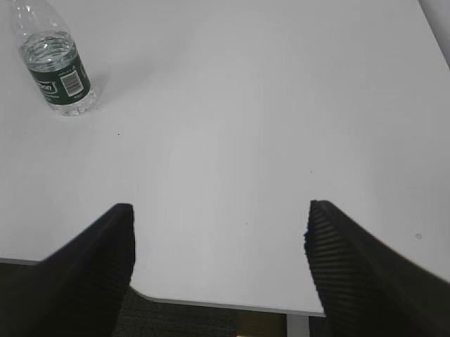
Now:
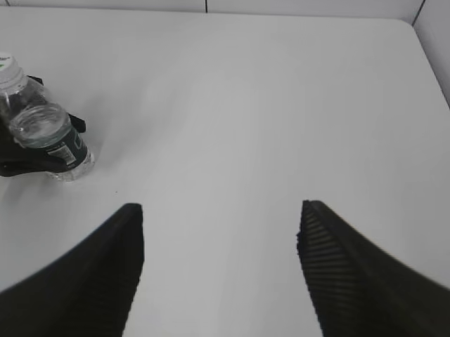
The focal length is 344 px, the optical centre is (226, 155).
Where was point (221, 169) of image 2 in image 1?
[224, 115]
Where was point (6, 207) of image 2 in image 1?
[8, 136]
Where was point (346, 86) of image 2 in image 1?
[350, 48]
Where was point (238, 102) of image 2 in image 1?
[243, 56]
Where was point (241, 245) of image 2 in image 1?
[242, 182]
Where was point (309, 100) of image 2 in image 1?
[313, 58]
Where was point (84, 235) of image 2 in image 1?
[87, 165]
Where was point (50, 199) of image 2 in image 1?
[53, 131]
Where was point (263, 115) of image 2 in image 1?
[267, 69]
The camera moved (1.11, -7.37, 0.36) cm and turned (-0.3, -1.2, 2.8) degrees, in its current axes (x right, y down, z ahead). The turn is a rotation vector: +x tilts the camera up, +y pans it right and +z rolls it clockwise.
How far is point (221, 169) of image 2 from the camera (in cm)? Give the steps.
Match in image 1: (224, 115)
Lens distortion: small
Without the rotation = (224, 115) rotated by (0.3, 1.2, -2.8) degrees = (229, 113)
Disparity in y = 113 - 169 = -56 px
Pixels from centre = 113 - 155 = -42 px
Depth = (focal length · move down - pixels from centre · move ahead) / disparity = (344 · (-7.37) - (-42) · 0.36) / (-56) = (-2535.28 - (-15.12)) / (-56) = -2520.16 / (-56) = 45.0 cm
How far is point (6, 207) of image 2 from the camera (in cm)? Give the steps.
Match in image 1: (8, 136)
Lens distortion: small
Without the rotation = (8, 136) rotated by (0.3, 1.2, -2.8) degrees = (17, 145)
Disparity in y = 145 - 207 = -62 px
Pixels from centre = 145 - 155 = -10 px
Depth = (focal length · move down - pixels from centre · move ahead) / disparity = (344 · (-7.37) - (-10) · 0.36) / (-62) = (-2535.28 - (-3.6)) / (-62) = -2531.68 / (-62) = 40.8 cm
